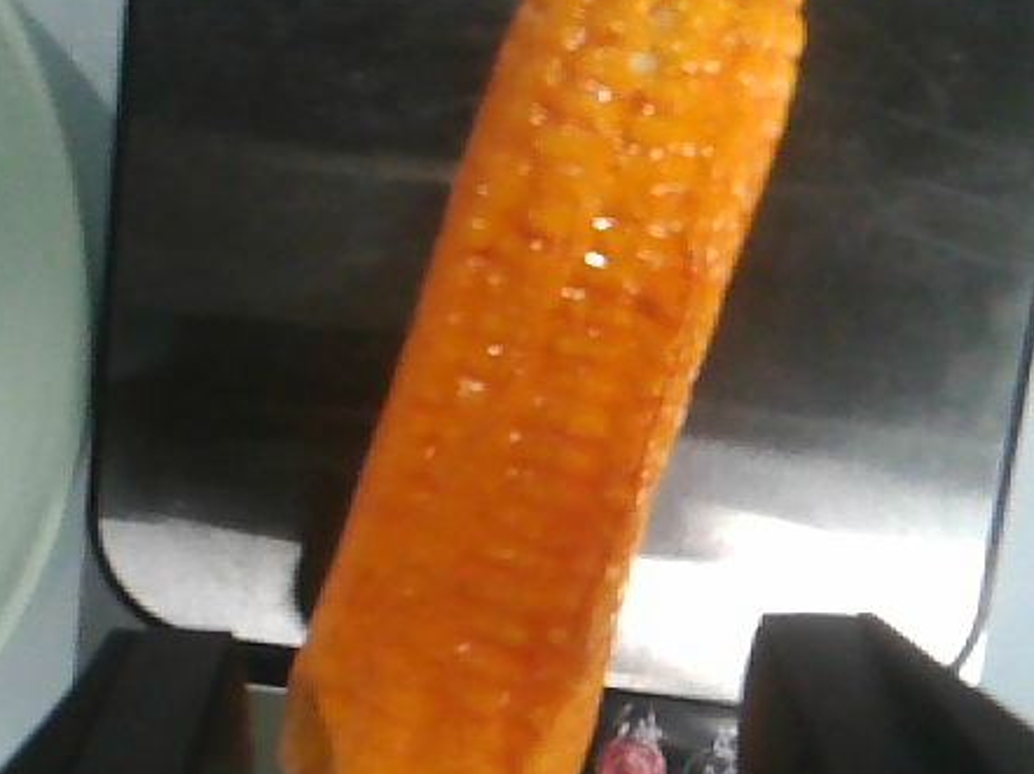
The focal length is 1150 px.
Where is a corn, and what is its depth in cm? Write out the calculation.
Location: (450, 669)
Edge pixels: (414, 321), (684, 406)
Apparent size = √((684 − 414)² + (406 − 321)²) = 283 px
True size ≈ 3.4 cm
Distance from the camera = focal length × true size ÷ apparent size = 1150 × 3.4 ÷ 283 = 13.8 cm
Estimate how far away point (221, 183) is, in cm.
17.0
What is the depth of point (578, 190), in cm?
13.1
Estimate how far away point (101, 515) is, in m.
0.178
